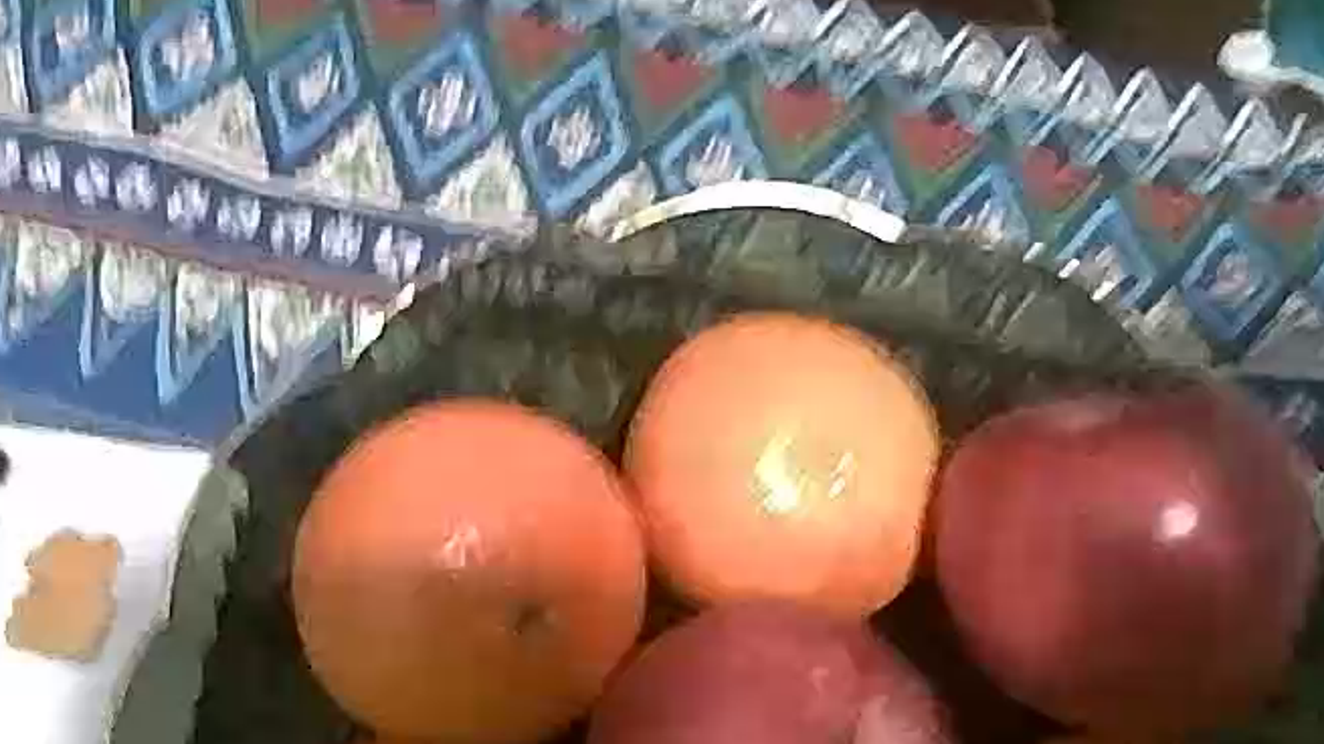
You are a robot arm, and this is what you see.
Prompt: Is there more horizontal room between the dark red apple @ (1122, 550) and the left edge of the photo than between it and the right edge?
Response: yes

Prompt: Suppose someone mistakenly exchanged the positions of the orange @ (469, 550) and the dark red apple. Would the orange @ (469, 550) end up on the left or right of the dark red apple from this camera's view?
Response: right

